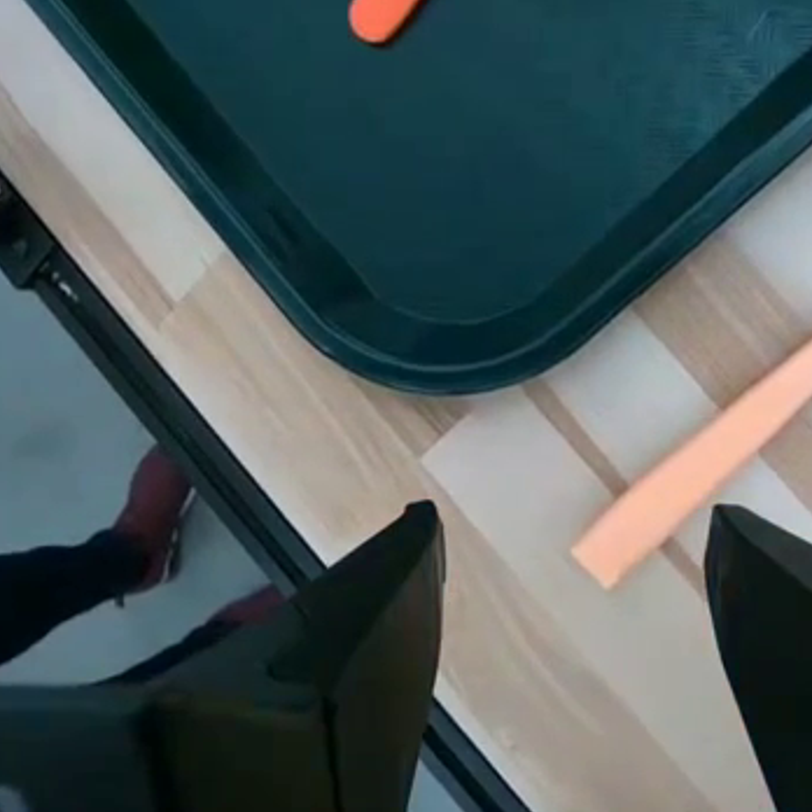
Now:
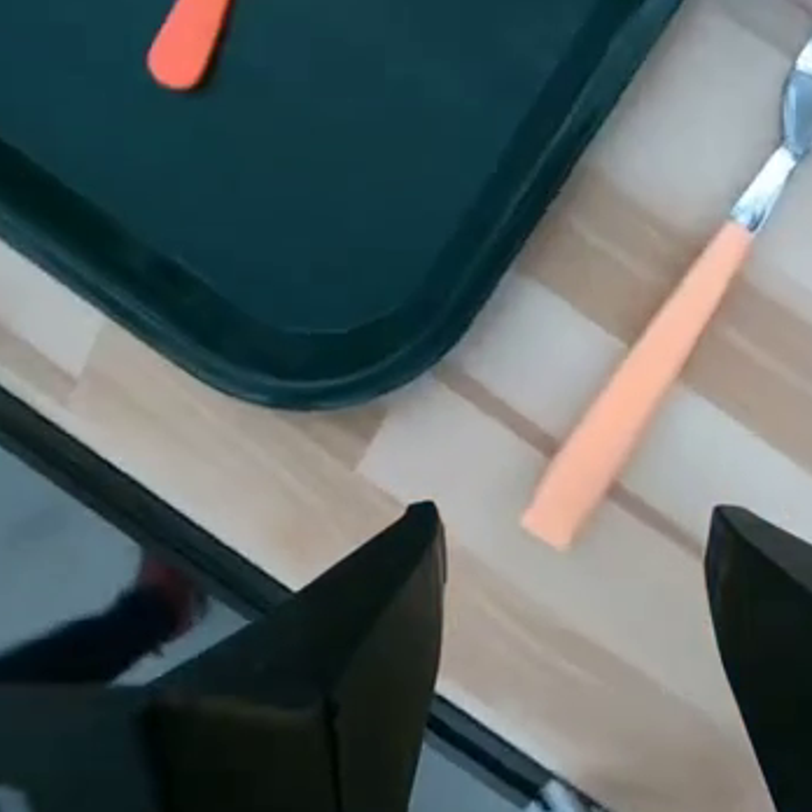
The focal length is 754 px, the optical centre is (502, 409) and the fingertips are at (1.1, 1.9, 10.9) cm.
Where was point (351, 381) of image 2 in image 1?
[441, 371]
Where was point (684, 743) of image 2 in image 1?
[670, 810]
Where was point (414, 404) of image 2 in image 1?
[496, 411]
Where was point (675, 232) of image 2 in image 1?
[792, 315]
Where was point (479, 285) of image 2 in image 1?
[597, 314]
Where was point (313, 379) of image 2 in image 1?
[404, 359]
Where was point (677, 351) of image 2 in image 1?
[767, 424]
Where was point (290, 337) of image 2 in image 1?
[393, 314]
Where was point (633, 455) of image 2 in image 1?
[695, 514]
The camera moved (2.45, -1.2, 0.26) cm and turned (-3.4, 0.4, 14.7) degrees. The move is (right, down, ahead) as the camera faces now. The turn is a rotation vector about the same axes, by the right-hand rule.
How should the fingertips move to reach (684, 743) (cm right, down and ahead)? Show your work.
Same point in image 1: (670, 810)
Lens distortion: small
Without the rotation = (670, 810) rotated by (3.4, -0.4, -14.7) degrees = (748, 701)
Shift in x = 748 - 684 = 64 px
Pixels from centre = 748 - 502 = 246 px
Depth = (focal length · move right - pixels from centre · move ahead) / shift = (754 · 2.45 - 246 · 0.26) / 64 = (1847.3 - 63.96) / 64 = 1783.34 / 64 = 27.9 cm
Right of the camera = (x - centre x) · depth / focal length = (684 - 502) · 27.9 / 754 = 6.7 cm
Down from the camera = (y - centre y) · depth / focal length = (743 - 409) · 27.9 / 754 = 12.4 cm
From the fingertips = (right, down, depth) - fingertips = (6.7, 12.4, 27.9) - (1.1, 1.9, 10.9) = (5.6, 10.5, 17.0) cm
Would closing now pinch that exact spot? no
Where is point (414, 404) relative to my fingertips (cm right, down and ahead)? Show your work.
Same point in image 1: (496, 411)
Lens distortion: small
Without the rotation = (496, 411) rotated by (3.4, -0.4, -14.7) degrees = (486, 369)
Shift in x = 486 - 414 = 72 px
Pixels from centre = 486 - 502 = -16 px
Depth = (focal length · move right - pixels from centre · move ahead) / shift = (754 · 2.45 - (-16) · 0.26) / 72 = (1847.3 - (-4.16)) / 72 = 1851.46 / 72 = 25.7 cm
Right of the camera = (x - centre x) · depth / focal length = (414 - 502) · 25.7 / 754 = -3.0 cm
Down from the camera = (y - centre y) · depth / focal length = (404 - 409) · 25.7 / 754 = -0.2 cm
From the fingertips = (right, down, depth) - fingertips = (-3.0, -0.2, 25.7) - (1.1, 1.9, 10.9) = (-4.1, -2.1, 14.8) cm
Would closing now pinch that exact spot? no
